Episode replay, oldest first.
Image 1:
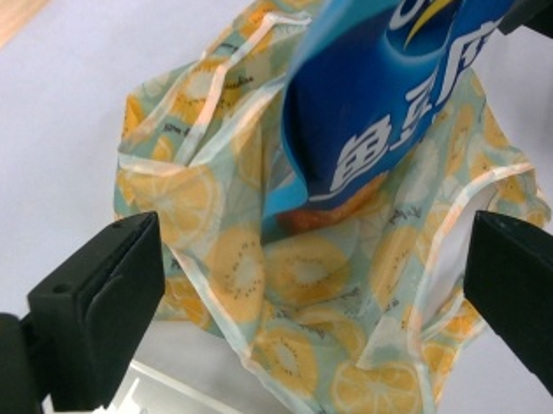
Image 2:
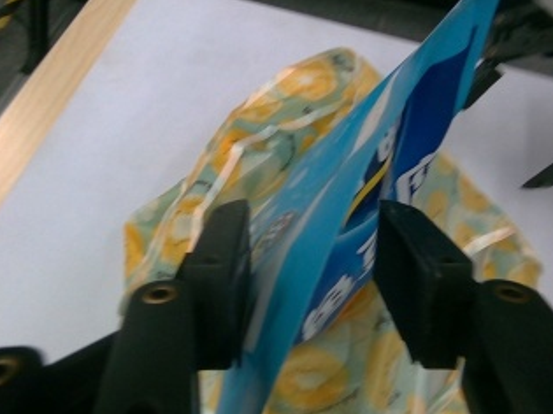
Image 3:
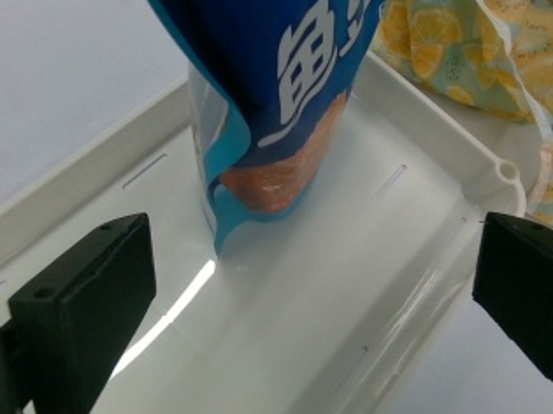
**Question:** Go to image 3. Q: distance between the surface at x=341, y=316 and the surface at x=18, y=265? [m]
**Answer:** about 0.191 meters

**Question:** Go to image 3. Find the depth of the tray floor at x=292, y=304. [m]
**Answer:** about 0.232 meters

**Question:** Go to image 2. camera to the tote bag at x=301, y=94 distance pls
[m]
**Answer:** about 0.280 meters

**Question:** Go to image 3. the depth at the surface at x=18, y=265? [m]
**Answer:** about 0.217 meters

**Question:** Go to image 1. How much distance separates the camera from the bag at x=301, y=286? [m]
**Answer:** about 0.224 meters

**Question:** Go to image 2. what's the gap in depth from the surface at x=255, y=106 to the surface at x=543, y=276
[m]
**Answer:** about 0.054 meters

